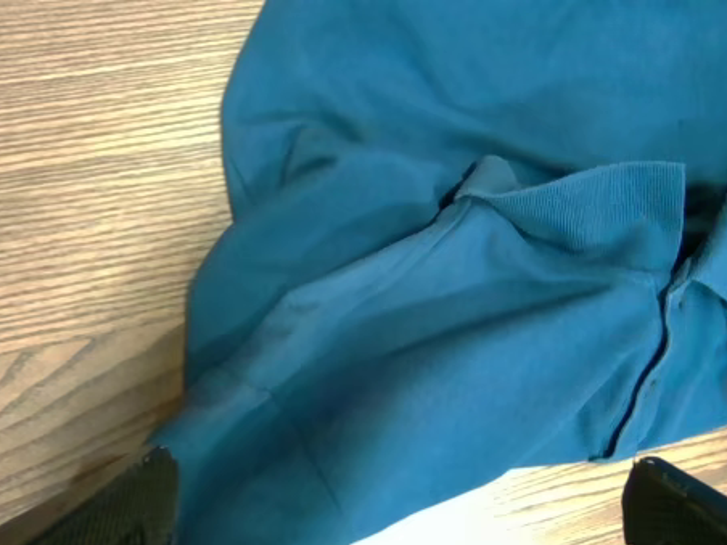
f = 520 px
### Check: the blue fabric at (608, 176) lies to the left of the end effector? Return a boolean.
false

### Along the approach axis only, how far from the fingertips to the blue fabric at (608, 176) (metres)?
~0.188 metres

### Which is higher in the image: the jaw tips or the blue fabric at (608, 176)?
the blue fabric at (608, 176)

